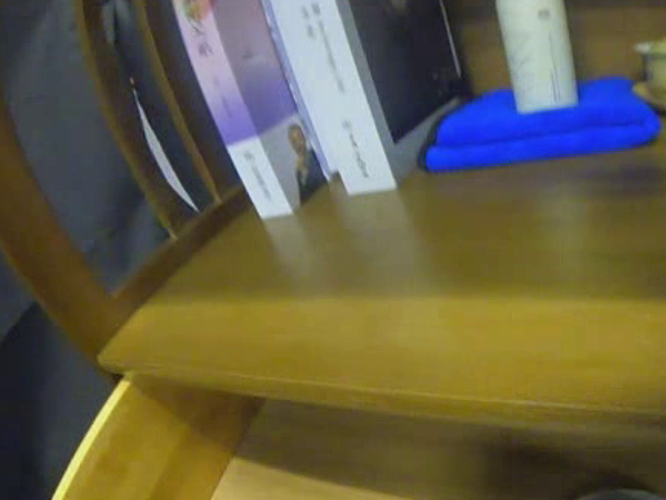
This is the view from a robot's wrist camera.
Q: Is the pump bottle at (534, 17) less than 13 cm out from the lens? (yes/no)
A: no
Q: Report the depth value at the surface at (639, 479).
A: 18.3 cm
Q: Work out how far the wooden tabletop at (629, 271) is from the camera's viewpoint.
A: 15.4 cm
